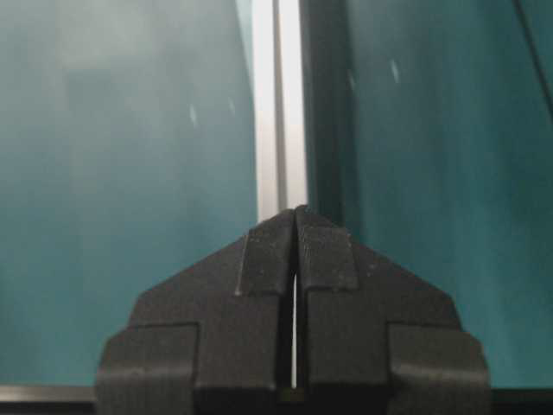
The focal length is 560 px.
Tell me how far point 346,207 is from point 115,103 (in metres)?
0.184

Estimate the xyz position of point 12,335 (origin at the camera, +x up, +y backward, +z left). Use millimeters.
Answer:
(-81, -378, 175)

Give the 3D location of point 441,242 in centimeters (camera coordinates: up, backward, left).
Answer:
(-1.7, -34.7, -10.4)

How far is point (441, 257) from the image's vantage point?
1.133ft

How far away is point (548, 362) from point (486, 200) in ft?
0.332

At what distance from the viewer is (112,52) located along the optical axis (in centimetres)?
41.4

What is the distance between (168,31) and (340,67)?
5.07 inches

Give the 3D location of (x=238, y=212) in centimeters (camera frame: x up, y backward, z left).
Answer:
(0.2, -37.4, 2.3)

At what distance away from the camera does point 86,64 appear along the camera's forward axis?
0.415 metres

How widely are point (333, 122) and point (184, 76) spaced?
0.113 metres

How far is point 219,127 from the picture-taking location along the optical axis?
0.389 m

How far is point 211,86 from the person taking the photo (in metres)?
0.396

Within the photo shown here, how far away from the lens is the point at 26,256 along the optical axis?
0.390 m

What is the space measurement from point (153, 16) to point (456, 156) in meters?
0.238

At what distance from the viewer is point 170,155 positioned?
15.38 inches

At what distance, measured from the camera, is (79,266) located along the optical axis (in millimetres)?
382

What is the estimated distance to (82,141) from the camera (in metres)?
0.403

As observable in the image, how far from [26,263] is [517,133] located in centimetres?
33.8
